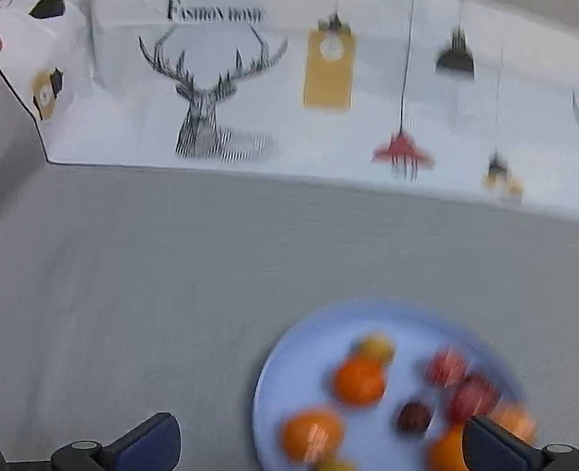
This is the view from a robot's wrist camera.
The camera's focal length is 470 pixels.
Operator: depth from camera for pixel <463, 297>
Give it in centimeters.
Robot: Maybe 41.9 cm.
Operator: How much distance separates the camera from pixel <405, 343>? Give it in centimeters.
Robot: Maybe 35.8 cm.
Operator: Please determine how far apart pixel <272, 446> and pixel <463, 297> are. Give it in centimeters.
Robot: I get 23.8 cm.
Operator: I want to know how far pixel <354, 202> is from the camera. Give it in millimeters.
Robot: It's 513 mm away.
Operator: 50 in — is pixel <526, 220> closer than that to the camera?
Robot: yes
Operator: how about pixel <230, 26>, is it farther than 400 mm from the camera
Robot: yes
